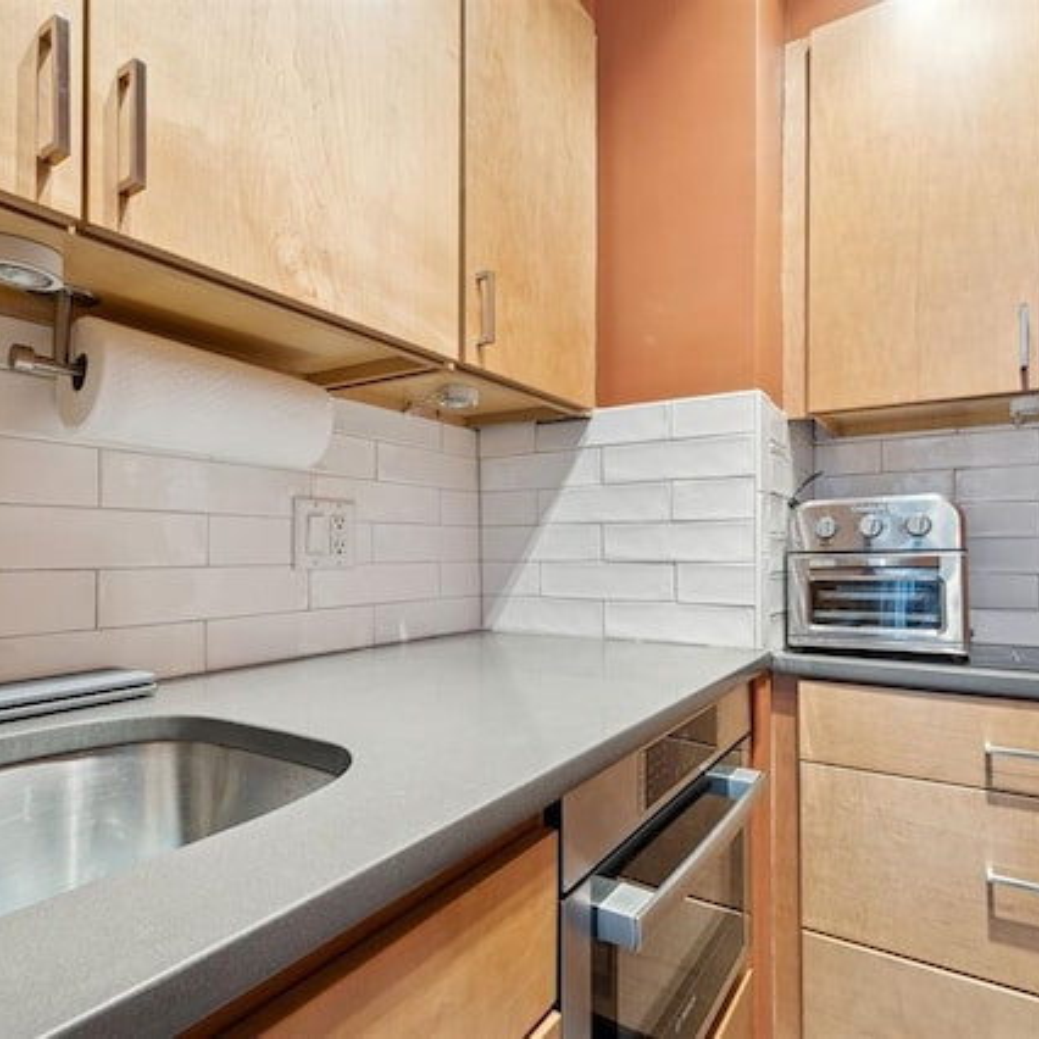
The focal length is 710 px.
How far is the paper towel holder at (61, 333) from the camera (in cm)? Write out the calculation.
Opposite edges: (68, 289), (43, 376)
Real size ≈ 10.6 cm
Size in the image = √((68 - 43)² + (376 - 289)²) = 91 px
Distance from the camera = focal length · real size / size in the image = 710 · 10.6 / 91 = 82.7 cm
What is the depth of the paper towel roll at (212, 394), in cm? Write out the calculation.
Opposite edges: (59, 381), (325, 456)
Real size ≈ 34.6 cm
Size in the image = √((325 - 59)² + (456 - 381)²) = 276 px
Distance from the camera = focal length · real size / size in the image = 710 · 34.6 / 276 = 89.0 cm
